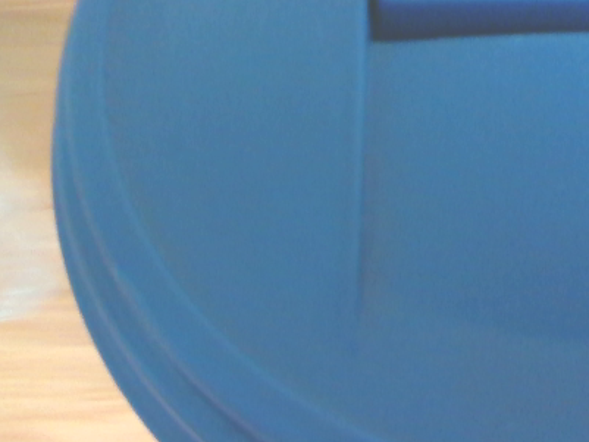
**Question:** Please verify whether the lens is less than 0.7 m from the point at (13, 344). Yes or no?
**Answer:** Yes.

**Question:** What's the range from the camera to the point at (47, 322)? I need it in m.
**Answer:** ~0.425 m.

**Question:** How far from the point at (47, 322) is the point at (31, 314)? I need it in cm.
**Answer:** ~0.9 cm.

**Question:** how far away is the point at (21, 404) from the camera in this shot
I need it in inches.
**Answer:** ~16.1 in.

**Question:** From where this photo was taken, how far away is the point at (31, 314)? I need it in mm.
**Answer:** ~426 mm.

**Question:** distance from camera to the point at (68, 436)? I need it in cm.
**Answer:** ~40.2 cm.

